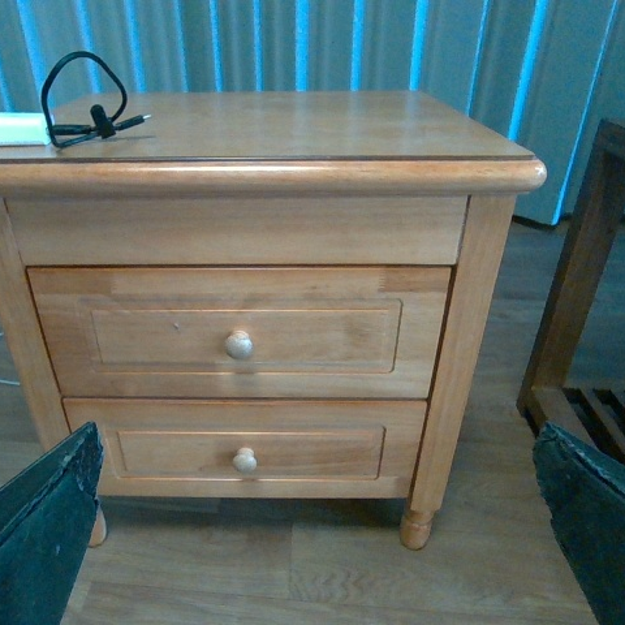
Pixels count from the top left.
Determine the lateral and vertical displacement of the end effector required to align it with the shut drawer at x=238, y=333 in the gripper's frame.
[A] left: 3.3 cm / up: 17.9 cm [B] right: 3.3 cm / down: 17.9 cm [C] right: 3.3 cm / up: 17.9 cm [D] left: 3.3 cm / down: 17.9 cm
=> D
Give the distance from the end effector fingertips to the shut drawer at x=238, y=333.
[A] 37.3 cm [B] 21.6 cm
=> A
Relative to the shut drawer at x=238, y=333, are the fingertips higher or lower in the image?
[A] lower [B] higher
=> A
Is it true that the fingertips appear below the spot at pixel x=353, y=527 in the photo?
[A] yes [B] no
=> B
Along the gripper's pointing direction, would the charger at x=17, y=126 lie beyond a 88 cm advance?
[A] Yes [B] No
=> B
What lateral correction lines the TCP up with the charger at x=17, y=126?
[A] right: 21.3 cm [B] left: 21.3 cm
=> B
